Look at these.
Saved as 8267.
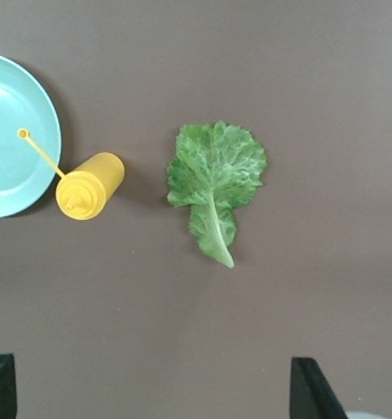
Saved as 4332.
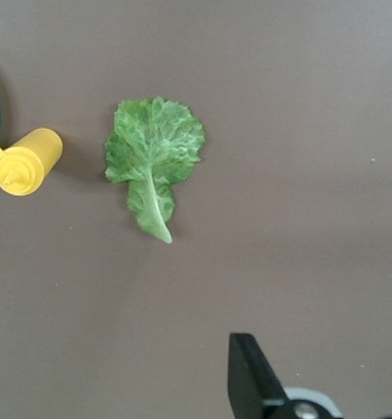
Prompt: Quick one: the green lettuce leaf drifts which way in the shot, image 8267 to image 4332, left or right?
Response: left

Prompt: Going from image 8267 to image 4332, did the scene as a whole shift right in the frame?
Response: no

